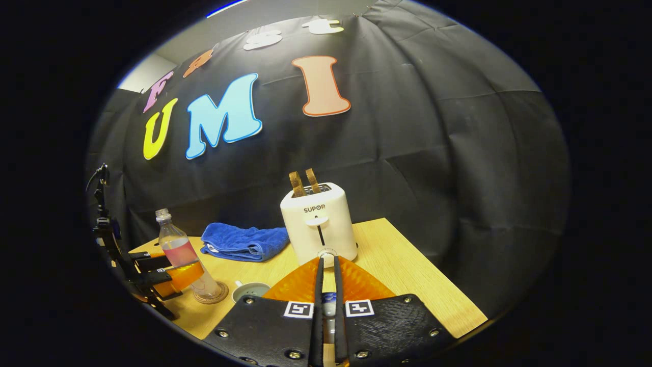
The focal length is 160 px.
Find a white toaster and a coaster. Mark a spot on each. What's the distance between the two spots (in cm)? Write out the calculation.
White toaster: at (316, 213), depth ≈ 25.5 cm
Coaster: at (222, 288), depth ≈ 20.2 cm
Offset across the image ≈ 24.2 cm
Depth offset = 25.5 - 20.2 = 5.3 cm
Straight-line distance = √(offset across the image² + depth offset²) = √(24.2² + 5.3²) = 24.8 cm
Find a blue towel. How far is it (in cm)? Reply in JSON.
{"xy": [232, 242], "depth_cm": 39.1}
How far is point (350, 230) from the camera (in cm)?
27.8
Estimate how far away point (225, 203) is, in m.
0.471
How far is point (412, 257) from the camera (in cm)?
24.7
